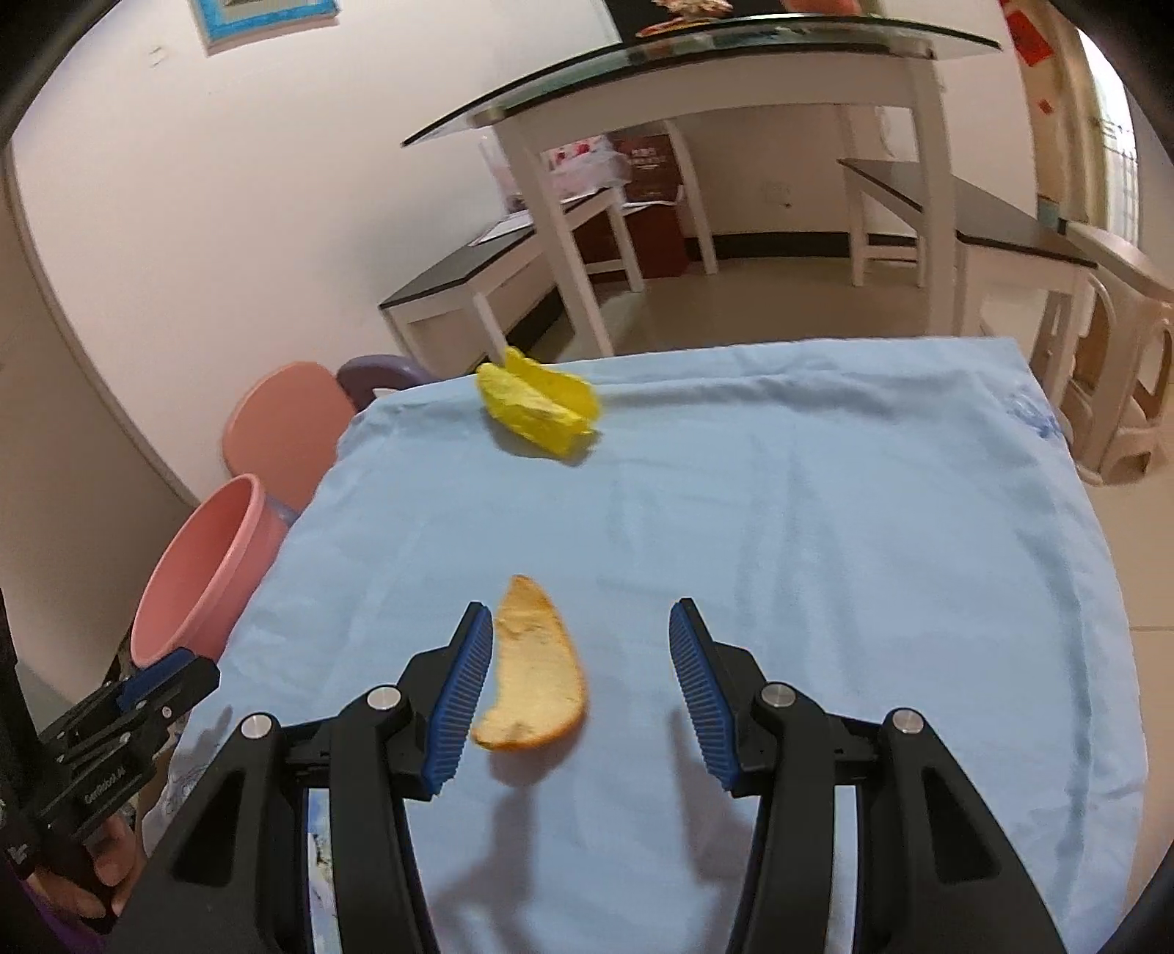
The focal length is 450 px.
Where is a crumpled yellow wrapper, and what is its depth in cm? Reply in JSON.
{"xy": [540, 408], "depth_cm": 25.5}
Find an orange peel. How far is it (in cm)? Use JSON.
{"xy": [533, 672], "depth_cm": 16.2}
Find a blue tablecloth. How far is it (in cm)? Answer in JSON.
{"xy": [808, 551], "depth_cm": 17.2}
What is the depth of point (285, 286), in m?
0.76
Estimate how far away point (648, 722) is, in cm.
14.9
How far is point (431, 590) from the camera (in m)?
0.23
